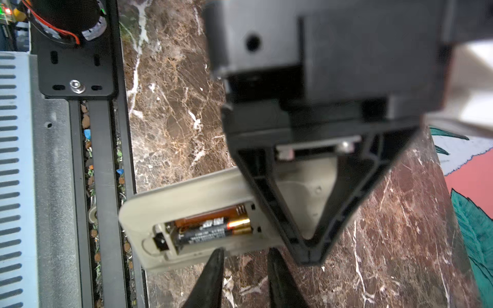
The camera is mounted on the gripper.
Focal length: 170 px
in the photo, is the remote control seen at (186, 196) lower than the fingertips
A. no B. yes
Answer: A
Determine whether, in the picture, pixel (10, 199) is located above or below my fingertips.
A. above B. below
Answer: A
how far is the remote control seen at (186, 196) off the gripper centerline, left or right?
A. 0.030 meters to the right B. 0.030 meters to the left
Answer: B
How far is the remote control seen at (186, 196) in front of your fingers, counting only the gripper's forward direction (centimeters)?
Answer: 1.3 centimeters.
